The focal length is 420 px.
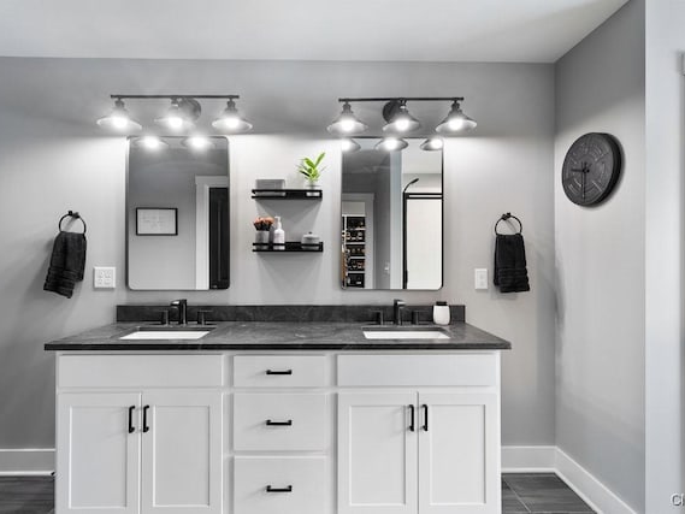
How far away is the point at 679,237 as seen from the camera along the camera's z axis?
1.89 meters

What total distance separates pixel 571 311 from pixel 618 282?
1.43 ft

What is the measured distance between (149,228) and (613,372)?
261 cm

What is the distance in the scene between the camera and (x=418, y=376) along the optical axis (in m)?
1.93

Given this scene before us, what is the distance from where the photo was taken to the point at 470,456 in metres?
1.92

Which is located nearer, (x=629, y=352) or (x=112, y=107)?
(x=629, y=352)

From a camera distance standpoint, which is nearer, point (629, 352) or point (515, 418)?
point (629, 352)

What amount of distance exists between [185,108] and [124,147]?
0.50 meters

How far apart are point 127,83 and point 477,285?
8.02 ft

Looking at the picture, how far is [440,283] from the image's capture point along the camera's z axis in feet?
8.48

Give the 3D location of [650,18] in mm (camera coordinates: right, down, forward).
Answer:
(1367, -1058, 1920)

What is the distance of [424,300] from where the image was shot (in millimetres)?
2591

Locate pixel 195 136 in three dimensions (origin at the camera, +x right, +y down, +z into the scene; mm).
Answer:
(-877, -718, 2510)

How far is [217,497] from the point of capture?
6.12 feet

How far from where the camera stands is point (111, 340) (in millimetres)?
1917

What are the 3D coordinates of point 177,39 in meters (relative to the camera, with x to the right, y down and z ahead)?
(-0.91, -1.19, 2.31)

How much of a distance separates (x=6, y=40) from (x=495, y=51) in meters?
2.74

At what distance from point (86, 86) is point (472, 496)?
3045 mm

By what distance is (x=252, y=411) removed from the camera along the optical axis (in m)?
1.89

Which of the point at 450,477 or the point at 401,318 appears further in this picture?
the point at 401,318

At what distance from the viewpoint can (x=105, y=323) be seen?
2.50 m
